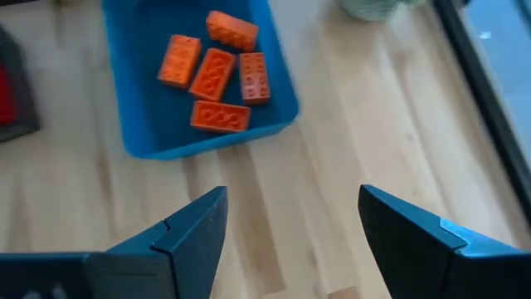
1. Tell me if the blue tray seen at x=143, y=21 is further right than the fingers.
no
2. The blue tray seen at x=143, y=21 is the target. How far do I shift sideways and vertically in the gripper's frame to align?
left: 7.5 in / up: 3.7 in
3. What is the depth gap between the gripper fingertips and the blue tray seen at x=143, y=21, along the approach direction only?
12.5 in
